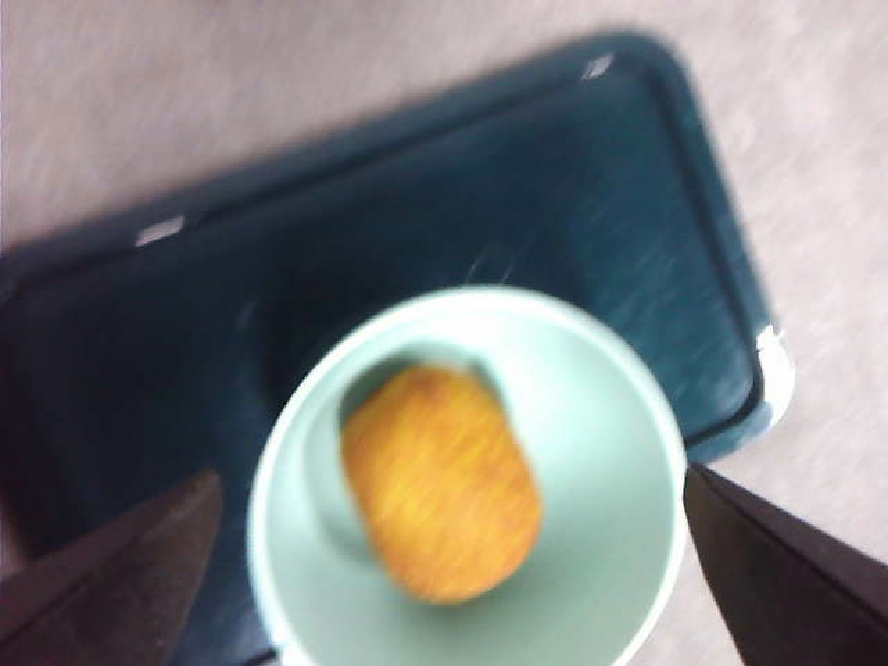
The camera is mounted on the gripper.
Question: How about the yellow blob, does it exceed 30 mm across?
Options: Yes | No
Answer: Yes

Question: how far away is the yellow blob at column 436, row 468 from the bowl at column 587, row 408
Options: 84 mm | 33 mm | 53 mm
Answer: 53 mm

